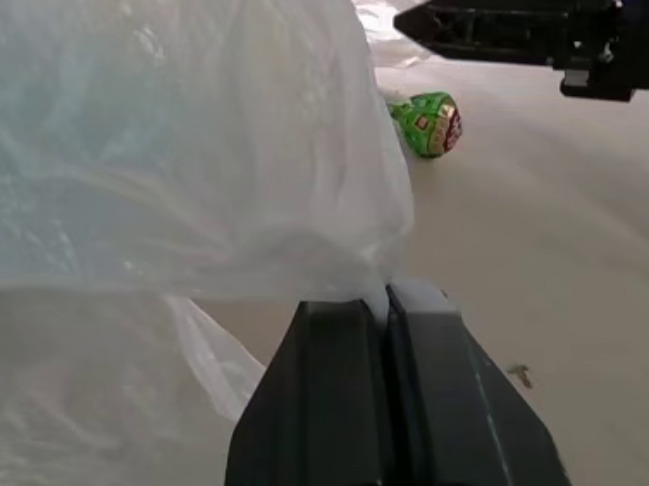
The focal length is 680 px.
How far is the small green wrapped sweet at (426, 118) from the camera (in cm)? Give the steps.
True size ~ 2.5 cm
Endpoints: (419, 95), (439, 157)
Size in pixels = sqrt((439 - 419)**2 + (157 - 95)**2) = 65 px
Distance = focal length * true size / size in pixels = 680 * 2.5 / 65 = 26.2 cm
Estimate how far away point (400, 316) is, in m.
0.079
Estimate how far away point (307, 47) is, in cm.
9.4
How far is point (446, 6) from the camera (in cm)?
28.1
